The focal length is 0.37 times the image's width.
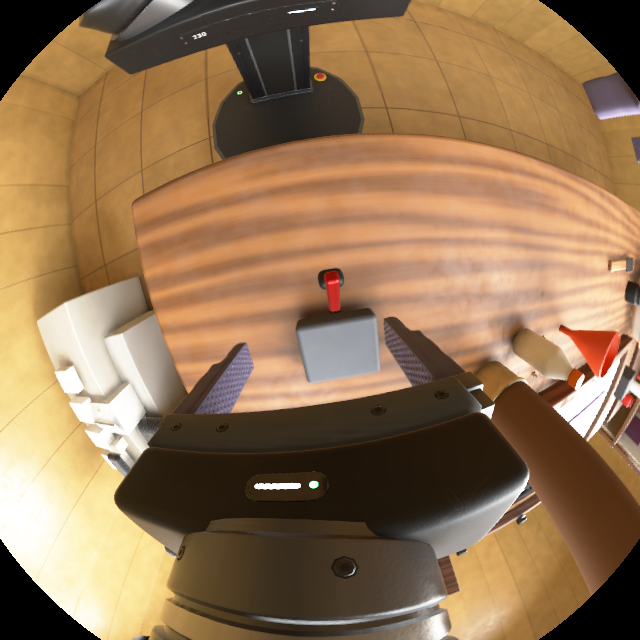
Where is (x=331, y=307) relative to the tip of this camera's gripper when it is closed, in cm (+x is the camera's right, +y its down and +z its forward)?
(1.7, -3.4, 8.9)

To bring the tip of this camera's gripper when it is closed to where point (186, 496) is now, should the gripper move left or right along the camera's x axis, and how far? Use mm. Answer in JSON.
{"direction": "left", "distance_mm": 30}

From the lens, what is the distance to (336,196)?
1.006 ft

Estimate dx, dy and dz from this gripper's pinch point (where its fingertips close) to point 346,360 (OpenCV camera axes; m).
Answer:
(0.043, 0.041, 0.161)

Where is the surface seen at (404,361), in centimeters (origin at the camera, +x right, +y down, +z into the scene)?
(5.2, 2.5, 13.5)

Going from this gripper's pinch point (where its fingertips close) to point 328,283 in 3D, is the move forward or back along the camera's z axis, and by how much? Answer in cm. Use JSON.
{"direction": "forward", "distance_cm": 3.6}

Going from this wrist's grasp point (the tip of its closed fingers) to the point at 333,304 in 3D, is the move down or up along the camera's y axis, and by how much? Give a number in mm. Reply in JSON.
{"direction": "up", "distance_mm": 37}

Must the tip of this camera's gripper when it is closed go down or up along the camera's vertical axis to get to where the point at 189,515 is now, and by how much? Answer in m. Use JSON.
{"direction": "down", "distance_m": 0.025}

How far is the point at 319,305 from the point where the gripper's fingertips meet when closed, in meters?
0.182

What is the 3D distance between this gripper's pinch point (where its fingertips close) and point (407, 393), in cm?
12.0

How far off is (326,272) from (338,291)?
2.4cm

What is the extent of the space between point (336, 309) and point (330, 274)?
6.8 cm

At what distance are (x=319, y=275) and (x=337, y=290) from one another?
0.084ft

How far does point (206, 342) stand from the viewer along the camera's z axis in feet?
1.242

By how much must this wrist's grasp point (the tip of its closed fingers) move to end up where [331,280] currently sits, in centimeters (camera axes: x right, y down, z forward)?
(1.4, -5.7, 3.5)

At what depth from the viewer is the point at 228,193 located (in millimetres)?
298

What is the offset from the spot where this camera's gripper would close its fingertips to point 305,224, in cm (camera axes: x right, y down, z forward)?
(-1.8, -15.8, 13.5)

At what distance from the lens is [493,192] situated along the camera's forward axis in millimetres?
296

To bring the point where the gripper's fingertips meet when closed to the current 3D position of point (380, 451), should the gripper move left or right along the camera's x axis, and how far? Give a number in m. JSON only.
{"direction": "right", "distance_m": 0.018}

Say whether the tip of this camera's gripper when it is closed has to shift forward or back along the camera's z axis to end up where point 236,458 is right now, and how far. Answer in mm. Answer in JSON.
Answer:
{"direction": "back", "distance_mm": 132}
